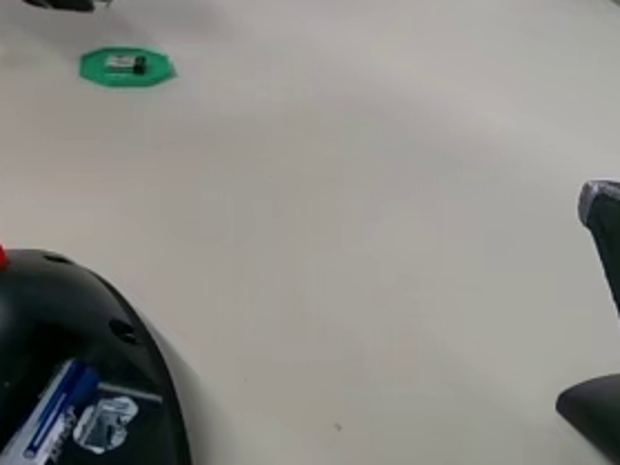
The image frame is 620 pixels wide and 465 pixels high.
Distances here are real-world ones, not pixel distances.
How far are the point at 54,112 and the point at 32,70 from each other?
0.052m

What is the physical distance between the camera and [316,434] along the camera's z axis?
0.230 meters

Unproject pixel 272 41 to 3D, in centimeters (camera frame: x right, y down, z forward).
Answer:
(-2.2, -11.1, 50.1)

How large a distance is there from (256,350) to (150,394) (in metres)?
0.058

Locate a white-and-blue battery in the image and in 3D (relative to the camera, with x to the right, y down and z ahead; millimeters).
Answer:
(47, 414), at (-57, 40, 190)

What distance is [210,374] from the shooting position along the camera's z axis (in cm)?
24.5

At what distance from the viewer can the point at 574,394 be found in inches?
9.82

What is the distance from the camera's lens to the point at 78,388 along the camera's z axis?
0.641 ft

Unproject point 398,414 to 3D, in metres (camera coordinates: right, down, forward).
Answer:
(0.023, 0.048, 0.241)

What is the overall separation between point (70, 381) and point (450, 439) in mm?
99

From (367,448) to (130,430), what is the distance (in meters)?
0.065

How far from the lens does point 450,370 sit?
259 mm

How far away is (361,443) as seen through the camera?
230 millimetres

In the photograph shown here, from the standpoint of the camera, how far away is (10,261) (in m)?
0.228

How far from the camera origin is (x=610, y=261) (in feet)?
0.342
